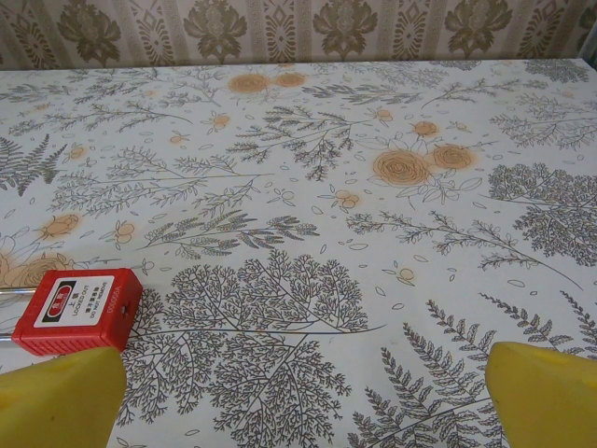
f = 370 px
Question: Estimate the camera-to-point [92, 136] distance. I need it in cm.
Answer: roughly 30.4 cm

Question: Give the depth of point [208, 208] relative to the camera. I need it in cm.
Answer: roughly 24.3 cm

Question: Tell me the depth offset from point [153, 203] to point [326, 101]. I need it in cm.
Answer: roughly 8.2 cm

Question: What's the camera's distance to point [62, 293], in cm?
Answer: roughly 17.9 cm

